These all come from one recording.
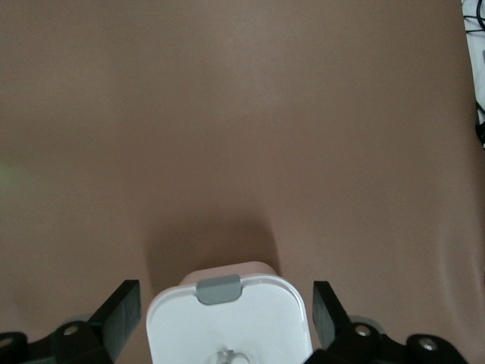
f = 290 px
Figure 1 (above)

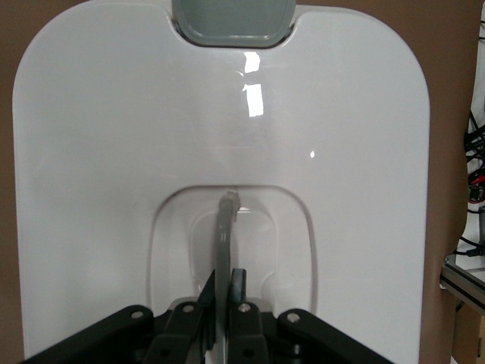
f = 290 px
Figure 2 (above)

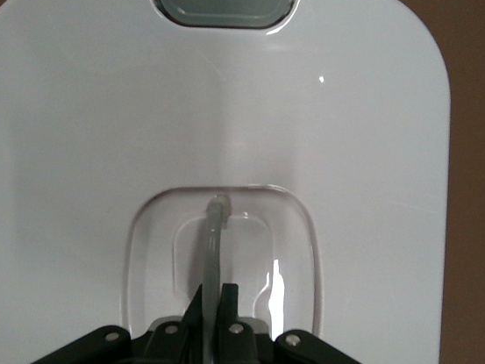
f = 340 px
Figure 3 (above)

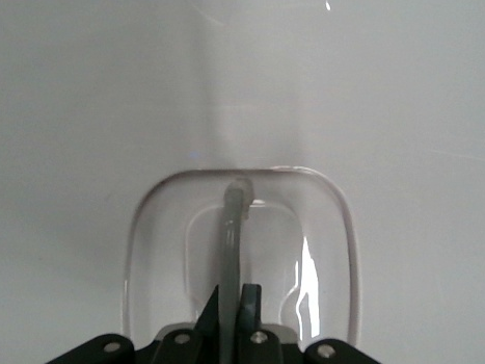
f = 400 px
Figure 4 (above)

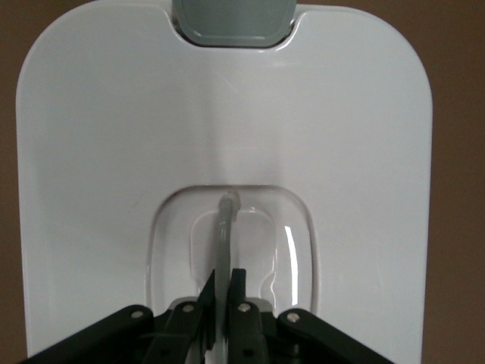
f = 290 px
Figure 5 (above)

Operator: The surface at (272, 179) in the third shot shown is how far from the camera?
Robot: 183 millimeters
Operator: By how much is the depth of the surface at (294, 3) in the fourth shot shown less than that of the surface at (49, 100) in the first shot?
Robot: 401 millimeters
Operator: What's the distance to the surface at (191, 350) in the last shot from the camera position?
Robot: 91 millimeters
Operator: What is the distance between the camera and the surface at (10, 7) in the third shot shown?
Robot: 161 millimeters
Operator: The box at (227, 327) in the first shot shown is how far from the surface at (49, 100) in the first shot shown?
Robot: 527 millimeters
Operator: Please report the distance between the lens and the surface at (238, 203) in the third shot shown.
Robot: 186 millimeters
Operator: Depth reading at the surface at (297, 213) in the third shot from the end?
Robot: 188 millimeters
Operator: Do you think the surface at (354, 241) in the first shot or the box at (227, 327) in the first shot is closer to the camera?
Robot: the box at (227, 327) in the first shot
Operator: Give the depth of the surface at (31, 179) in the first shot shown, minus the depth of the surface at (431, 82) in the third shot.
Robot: 388 millimeters
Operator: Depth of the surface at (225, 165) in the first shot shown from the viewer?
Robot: 565 millimeters
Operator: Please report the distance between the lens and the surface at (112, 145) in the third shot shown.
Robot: 179 millimeters
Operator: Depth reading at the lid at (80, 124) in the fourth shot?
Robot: 161 millimeters
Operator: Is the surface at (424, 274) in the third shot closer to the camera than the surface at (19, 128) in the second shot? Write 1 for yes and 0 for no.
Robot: 0
